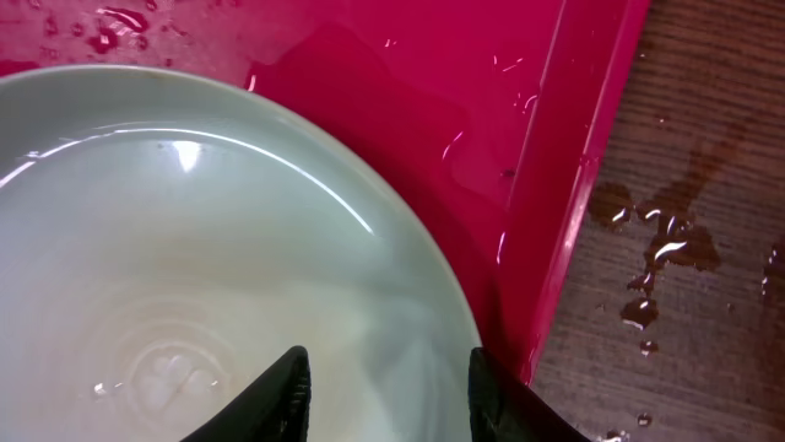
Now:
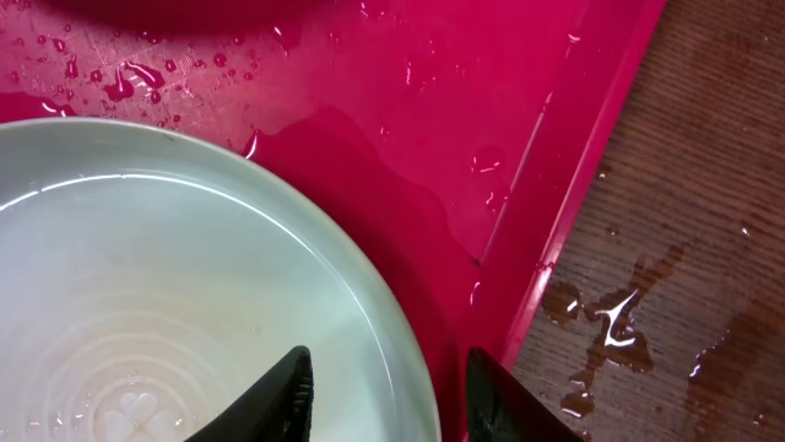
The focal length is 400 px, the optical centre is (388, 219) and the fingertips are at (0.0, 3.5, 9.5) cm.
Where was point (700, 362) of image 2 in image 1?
[776, 251]
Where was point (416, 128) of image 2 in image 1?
[425, 34]
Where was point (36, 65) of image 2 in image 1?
[14, 28]
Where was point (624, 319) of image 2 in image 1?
[684, 215]
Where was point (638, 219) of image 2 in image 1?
[690, 98]
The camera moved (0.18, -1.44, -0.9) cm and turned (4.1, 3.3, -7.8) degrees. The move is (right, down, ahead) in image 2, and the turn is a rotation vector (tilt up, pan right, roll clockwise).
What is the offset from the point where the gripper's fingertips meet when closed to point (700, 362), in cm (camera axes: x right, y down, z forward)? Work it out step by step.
In image 1: (776, 251)
Lens distortion: small
Corrected for the turn = (776, 251) rotated by (-4.1, -3.3, 7.8) degrees = (729, 327)
Disparity in y = 327 - 362 = -35 px
Pixels from centre = 327 - 219 = 108 px
Depth = (focal length * move down - pixels from centre * move ahead) / disparity = (400 * (-1.44) - 108 * (-0.9)) / (-35) = (-576 - (-97.2)) / (-35) = -478.8 / (-35) = 13.7 cm
Right of the camera ~ 10.9 cm
Down from the camera ~ 5.0 cm
From the fingertips = (right, down, depth) - fingertips = (10.9, 5.0, 13.7) - (0.0, 3.5, 9.5) = (10.9, 1.5, 4.2) cm
Between the fingers? no
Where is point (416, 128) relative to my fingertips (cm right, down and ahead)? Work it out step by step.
In image 1: (425, 34)
Lens distortion: small
Corrected for the turn = (425, 34) rotated by (-4.1, -3.3, 7.8) degrees = (423, 73)
Disparity in y = 73 - 128 = -55 px
Pixels from centre = 73 - 219 = -146 px
Depth = (focal length * move down - pixels from centre * move ahead) / disparity = (400 * (-1.44) - (-146) * (-0.9)) / (-55) = (-576 - 131.4) / (-55) = -707.4 / (-55) = 12.9 cm
Right of the camera = (x - centre x) * depth / focal length = (416 - 388) * 12.9 / 400 = 0.9 cm
Down from the camera = (y - centre y) * depth / focal length = (128 - 219) * 12.9 / 400 = -2.9 cm
From the fingertips = (right, down, depth) - fingertips = (0.9, -2.9, 12.9) - (0.0, 3.5, 9.5) = (0.9, -6.4, 3.4) cm
Between the fingers? no
